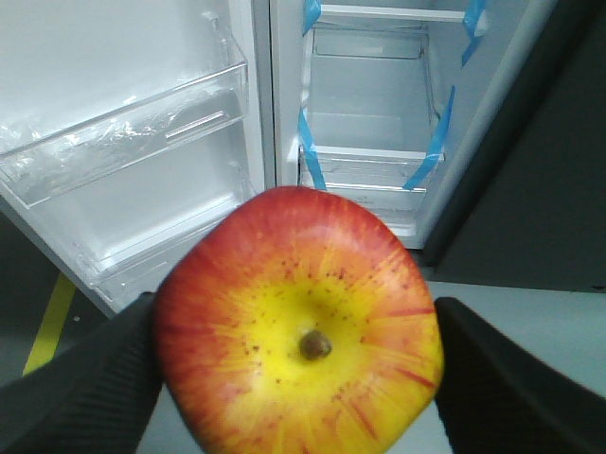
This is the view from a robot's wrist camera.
more distant: the apple @ x=298, y=326 or the shelves @ x=369, y=151	the shelves
the shelves @ x=369, y=151–the point at x=511, y=253 distance	15.4 inches
front-most of the point at x=440, y=290, the point at x=511, y=253	the point at x=511, y=253
measured depth of the point at x=415, y=385	3.9 inches
measured depth of the point at x=433, y=218	42.6 inches
